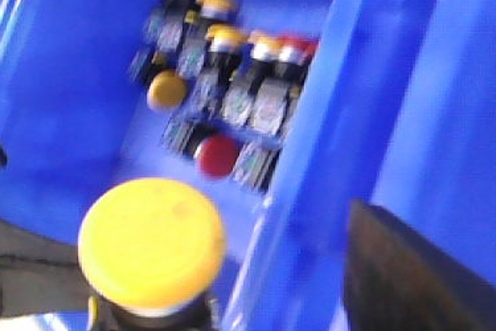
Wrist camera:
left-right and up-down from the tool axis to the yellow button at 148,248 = Left 0.5 centimetres, down 2.5 centimetres.
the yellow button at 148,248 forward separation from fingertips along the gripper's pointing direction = 3.9 centimetres.
